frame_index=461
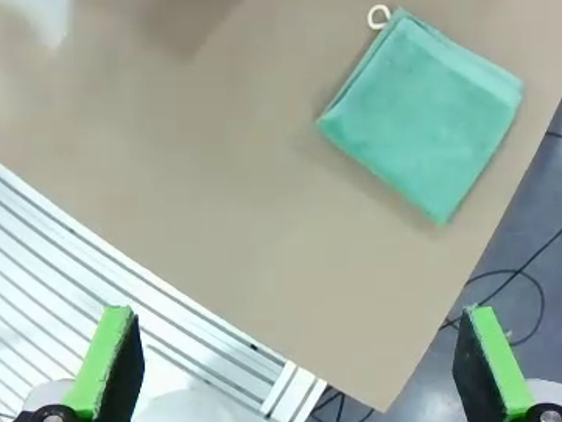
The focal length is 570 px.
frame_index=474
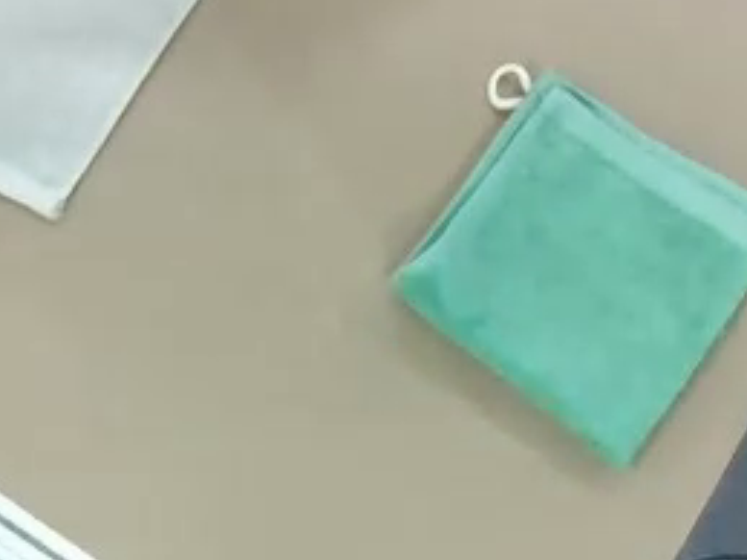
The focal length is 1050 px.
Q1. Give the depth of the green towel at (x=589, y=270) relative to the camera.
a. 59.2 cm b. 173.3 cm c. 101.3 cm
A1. a

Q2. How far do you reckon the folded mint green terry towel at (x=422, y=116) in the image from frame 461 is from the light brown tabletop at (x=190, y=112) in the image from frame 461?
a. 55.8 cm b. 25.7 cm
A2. b

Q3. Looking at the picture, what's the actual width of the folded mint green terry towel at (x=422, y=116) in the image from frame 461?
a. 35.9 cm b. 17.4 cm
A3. b

